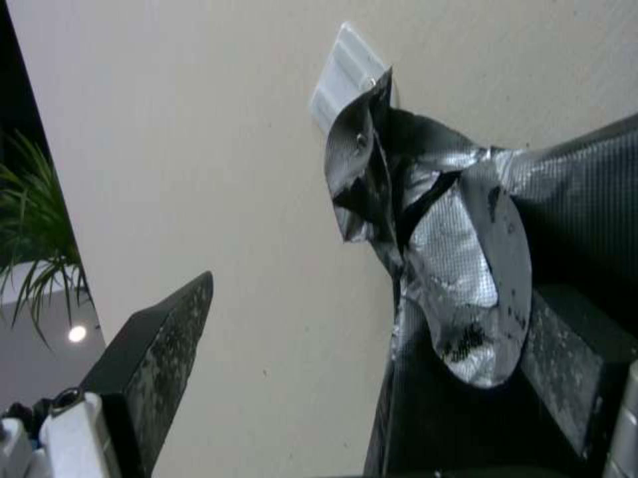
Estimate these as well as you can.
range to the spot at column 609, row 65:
104 mm
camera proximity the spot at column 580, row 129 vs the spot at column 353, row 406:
the spot at column 580, row 129
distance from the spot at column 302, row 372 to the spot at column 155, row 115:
278 mm
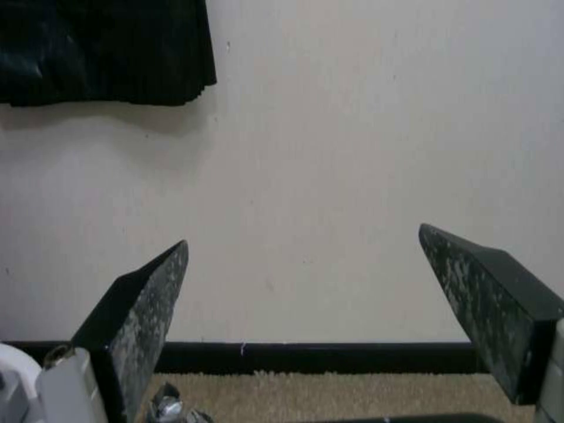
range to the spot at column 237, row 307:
522 mm
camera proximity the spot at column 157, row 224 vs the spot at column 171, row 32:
the spot at column 171, row 32
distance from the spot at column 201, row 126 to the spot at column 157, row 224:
149 mm
